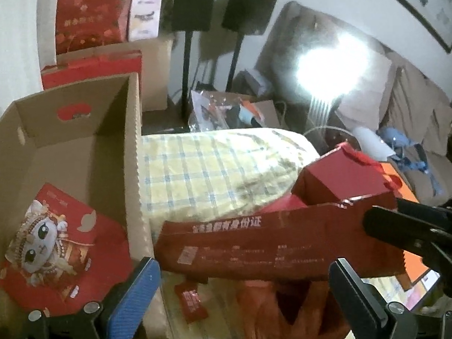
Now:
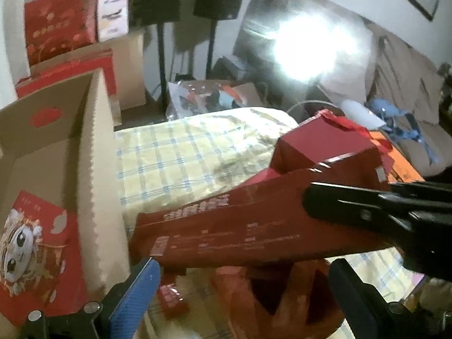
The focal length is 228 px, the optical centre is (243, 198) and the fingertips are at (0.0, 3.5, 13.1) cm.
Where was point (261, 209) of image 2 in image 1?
[290, 233]
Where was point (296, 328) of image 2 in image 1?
[307, 338]
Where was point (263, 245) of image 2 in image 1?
[291, 265]
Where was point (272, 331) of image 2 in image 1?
out of view
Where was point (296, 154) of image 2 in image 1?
[318, 184]
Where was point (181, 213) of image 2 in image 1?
[212, 227]
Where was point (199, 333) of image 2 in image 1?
[215, 337]
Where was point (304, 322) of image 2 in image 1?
[317, 333]
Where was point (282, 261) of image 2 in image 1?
[306, 280]
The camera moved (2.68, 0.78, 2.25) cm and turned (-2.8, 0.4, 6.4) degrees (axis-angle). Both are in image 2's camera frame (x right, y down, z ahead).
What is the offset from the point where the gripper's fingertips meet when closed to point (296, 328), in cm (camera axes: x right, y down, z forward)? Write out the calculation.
In image 1: (307, 338)
Lens distortion: too large to triangulate
Estimated depth ~ 12.9 cm
Right of the camera ~ 3.4 cm
Down from the camera ~ 8.5 cm
Offset = (right, down, depth) - fingertips = (3.4, 8.5, 12.9) - (0.0, 3.5, 13.1) = (3.4, 5.0, -0.2) cm
Between the fingers? no
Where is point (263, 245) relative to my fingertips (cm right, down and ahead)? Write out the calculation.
In image 1: (291, 265)
Lens distortion: too large to triangulate
Estimated depth ~ 14.2 cm
Right of the camera = (x - centre x) * depth / focal length = (263 - 243) * 14.2 / 228 = 1.2 cm
Down from the camera = (y - centre y) * depth / focal length = (245 - 198) * 14.2 / 228 = 2.9 cm
Offset = (right, down, depth) - fingertips = (1.2, 2.9, 14.2) - (0.0, 3.5, 13.1) = (1.2, -0.6, 1.1) cm
Between the fingers? maybe
